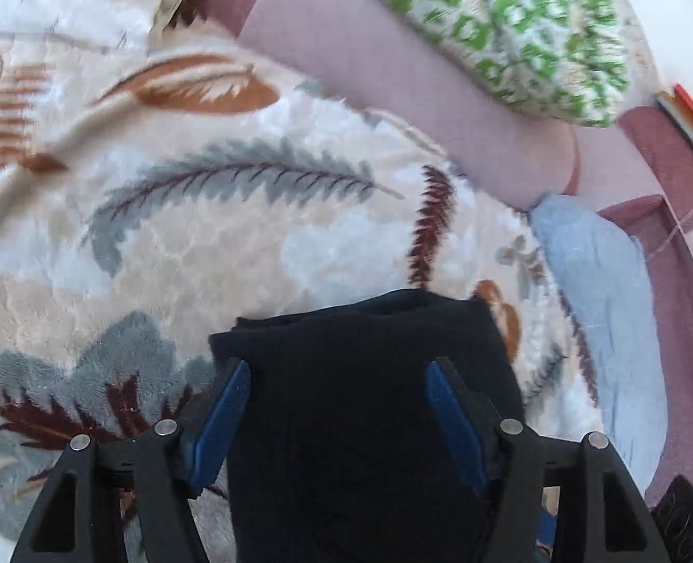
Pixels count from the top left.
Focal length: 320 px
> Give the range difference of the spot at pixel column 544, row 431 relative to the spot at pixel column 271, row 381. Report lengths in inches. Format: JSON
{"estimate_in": 6.6}
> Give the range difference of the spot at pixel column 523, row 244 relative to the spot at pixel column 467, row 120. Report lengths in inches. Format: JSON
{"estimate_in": 3.4}
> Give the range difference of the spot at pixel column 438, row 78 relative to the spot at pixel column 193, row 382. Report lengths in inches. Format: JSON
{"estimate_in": 8.0}
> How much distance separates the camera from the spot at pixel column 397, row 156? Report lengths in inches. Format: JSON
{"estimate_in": 13.4}
